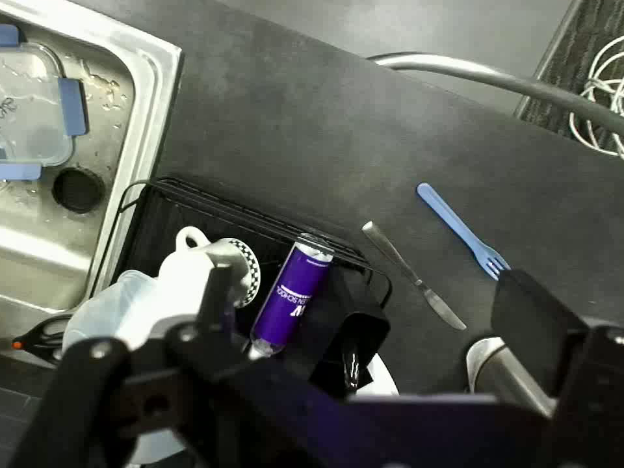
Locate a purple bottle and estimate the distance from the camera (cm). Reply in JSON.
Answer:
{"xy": [292, 296], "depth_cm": 55.9}

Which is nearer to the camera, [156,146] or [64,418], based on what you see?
[64,418]

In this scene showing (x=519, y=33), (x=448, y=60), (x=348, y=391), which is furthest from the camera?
(x=519, y=33)

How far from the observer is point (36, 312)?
60.2 centimetres

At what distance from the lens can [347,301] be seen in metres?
0.505

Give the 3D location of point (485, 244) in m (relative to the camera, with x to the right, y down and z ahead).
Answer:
(0.231, 0.013, 0.657)

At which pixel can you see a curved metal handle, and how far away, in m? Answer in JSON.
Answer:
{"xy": [483, 72], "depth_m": 0.647}

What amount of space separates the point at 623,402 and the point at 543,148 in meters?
0.590

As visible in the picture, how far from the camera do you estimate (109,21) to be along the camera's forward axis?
1.668 feet

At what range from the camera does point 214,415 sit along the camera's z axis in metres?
0.097

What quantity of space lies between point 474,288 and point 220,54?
45.6 cm

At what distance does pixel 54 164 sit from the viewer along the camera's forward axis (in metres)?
0.571

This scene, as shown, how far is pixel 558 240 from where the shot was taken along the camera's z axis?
0.663 meters

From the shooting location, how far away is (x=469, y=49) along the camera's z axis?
136.4 centimetres

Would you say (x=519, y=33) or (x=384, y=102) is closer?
(x=384, y=102)

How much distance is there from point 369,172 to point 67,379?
21.26 inches

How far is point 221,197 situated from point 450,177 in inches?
11.45

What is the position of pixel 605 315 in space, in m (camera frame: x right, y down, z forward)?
(0.416, 0.116, 0.714)

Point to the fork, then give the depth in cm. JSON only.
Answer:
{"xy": [458, 227], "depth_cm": 64.2}

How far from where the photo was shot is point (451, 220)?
637mm
